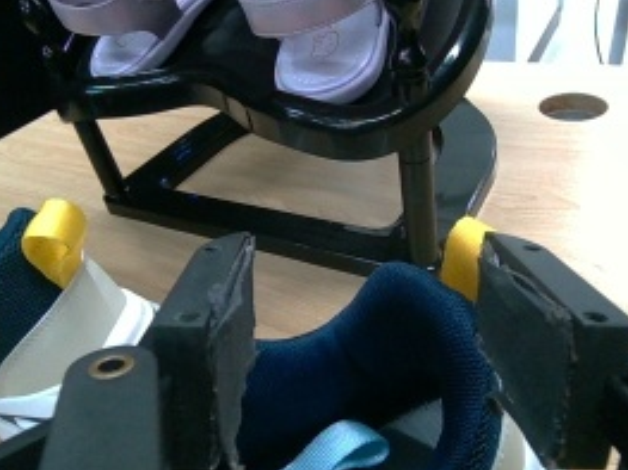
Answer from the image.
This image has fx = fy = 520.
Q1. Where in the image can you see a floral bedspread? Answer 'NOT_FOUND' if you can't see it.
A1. NOT_FOUND

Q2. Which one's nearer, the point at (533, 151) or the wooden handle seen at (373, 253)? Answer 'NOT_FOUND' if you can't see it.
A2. NOT_FOUND

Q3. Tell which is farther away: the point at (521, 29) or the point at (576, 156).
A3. the point at (521, 29)

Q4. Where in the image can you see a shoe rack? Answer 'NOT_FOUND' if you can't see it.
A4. (318, 113)

